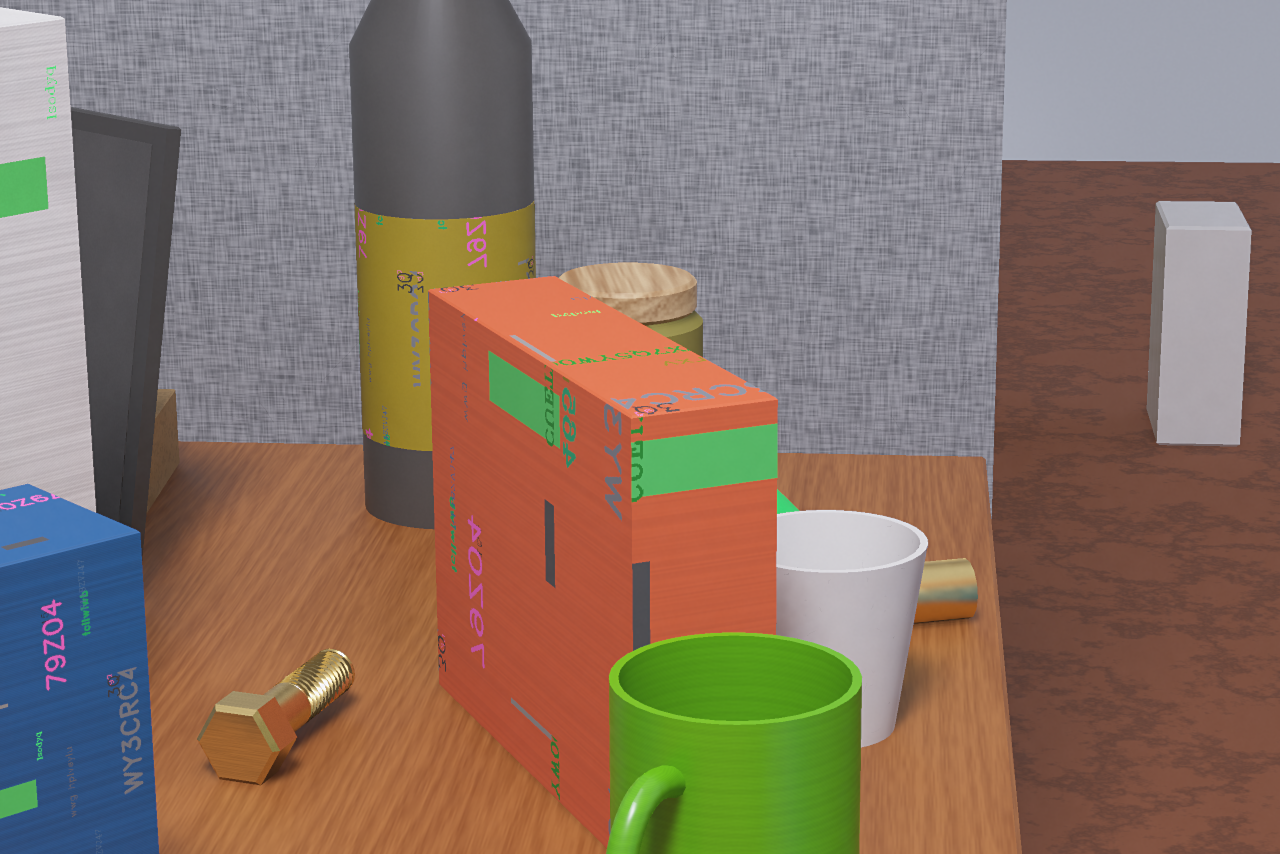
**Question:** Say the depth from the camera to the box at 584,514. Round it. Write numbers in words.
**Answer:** One hundred one centimetres

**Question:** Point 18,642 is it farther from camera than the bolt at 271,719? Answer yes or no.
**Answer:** No

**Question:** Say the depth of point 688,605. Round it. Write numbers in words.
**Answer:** Ninety-nine centimetres

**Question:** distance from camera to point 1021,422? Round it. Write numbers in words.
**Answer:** Three hundred eighty-five centimetres

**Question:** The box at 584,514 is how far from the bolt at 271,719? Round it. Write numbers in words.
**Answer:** Sixteen centimetres

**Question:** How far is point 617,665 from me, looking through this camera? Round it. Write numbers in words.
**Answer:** Ninety-one centimetres

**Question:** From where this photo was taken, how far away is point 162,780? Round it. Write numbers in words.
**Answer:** One hundred ten centimetres

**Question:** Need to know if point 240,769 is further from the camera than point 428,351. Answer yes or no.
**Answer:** No

